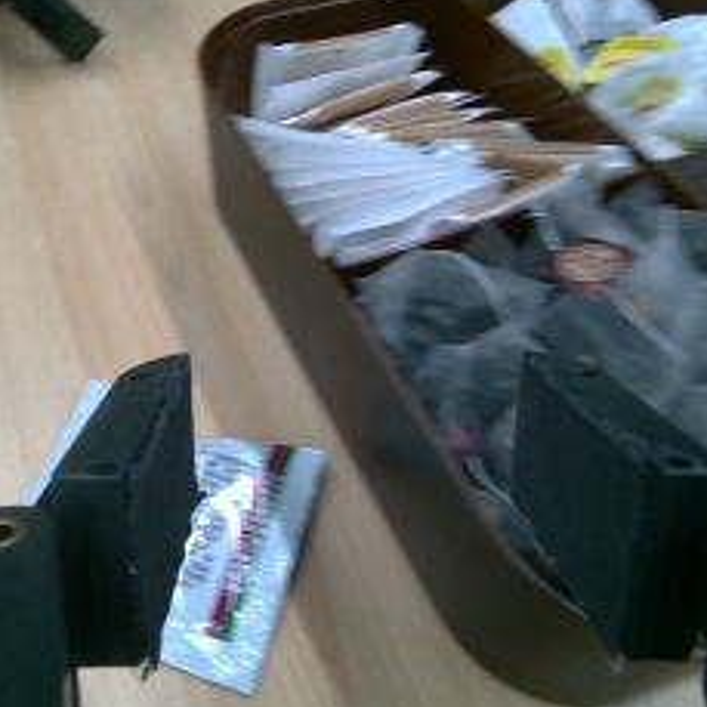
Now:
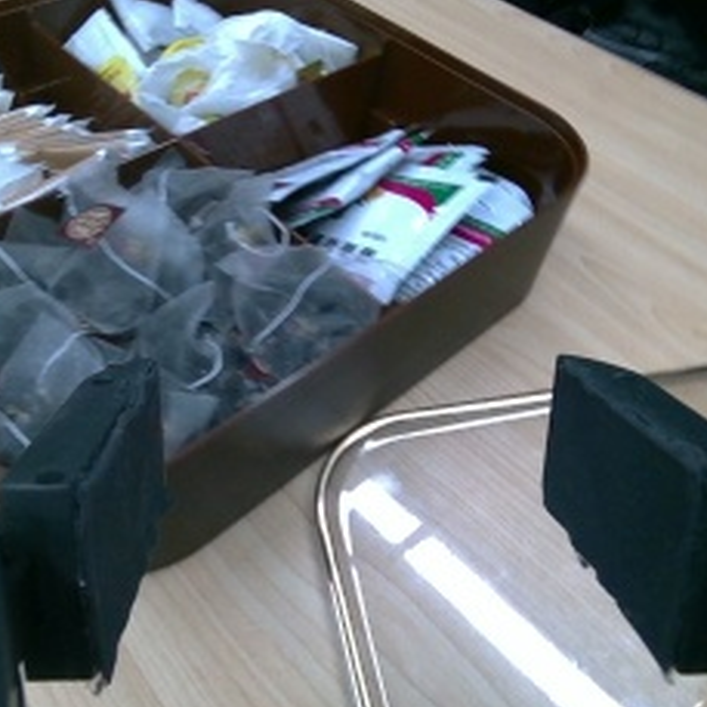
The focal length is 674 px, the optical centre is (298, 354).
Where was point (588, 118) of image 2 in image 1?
out of view
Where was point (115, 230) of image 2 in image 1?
[632, 280]
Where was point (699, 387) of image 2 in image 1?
out of view
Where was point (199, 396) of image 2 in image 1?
out of view
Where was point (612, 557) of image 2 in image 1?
on the gripper
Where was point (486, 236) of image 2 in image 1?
out of view
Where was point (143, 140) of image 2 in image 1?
[620, 161]
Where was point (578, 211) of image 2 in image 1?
out of view
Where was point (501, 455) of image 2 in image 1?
out of view
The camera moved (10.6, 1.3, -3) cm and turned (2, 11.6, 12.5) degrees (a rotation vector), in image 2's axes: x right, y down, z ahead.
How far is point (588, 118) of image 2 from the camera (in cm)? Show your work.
In image 1: out of view, so can't triangulate
Depth: about 39.3 cm
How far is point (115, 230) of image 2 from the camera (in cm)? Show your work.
In image 1: (632, 280)
Lens distortion: small
Corrected for the turn = (632, 280) rotated by (-2, -11.6, -12.5) degrees = (456, 257)
Parallax in x = 456 - 115 = 341 px
Pixels from centre = 456 - 298 = 158 px
Depth = (focal length * move right - pixels from centre * move ahead) / parallax = (674 * 10.6 - 158 * (-3)) / 341 = (7144.4 - (-474)) / 341 = 7618.4 / 341 = 22.3 cm
